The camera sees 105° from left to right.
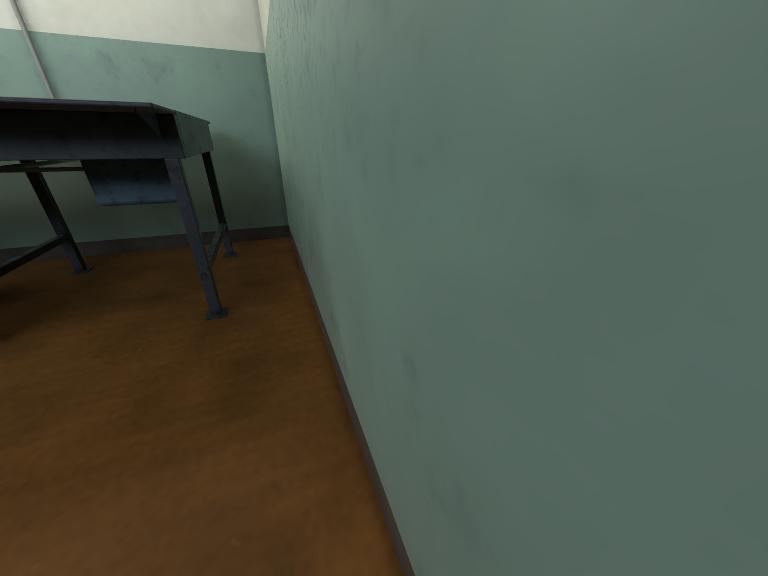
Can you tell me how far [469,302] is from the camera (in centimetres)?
20.2

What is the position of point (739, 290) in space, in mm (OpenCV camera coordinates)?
(98, 1, 82)

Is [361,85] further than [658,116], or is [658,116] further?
[361,85]

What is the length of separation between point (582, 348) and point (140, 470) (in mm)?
906

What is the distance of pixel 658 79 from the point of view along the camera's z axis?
0.091 metres

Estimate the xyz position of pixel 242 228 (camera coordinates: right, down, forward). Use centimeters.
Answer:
(-99.1, -41.7, 207.4)

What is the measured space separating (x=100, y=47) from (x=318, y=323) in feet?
5.920

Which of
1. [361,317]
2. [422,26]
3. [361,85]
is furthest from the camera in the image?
[361,317]

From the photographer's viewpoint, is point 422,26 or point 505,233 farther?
point 422,26

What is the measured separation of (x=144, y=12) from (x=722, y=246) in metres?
2.358

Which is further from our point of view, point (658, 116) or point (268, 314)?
point (268, 314)

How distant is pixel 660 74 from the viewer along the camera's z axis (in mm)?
90

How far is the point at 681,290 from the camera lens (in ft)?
0.307

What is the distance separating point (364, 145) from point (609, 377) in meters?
0.331

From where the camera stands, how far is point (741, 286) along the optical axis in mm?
81

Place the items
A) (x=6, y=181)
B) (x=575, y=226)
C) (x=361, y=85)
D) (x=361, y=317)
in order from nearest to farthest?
(x=575, y=226) < (x=361, y=85) < (x=361, y=317) < (x=6, y=181)

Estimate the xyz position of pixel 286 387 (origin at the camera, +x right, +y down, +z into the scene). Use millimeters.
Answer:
(-290, 296, 882)

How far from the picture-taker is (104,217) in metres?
1.777

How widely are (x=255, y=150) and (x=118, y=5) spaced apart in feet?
2.706

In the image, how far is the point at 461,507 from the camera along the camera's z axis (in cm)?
26.1

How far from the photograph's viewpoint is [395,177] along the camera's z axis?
0.283m

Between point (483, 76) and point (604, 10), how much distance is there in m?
0.063

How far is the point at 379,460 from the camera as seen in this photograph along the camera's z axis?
21.29 inches
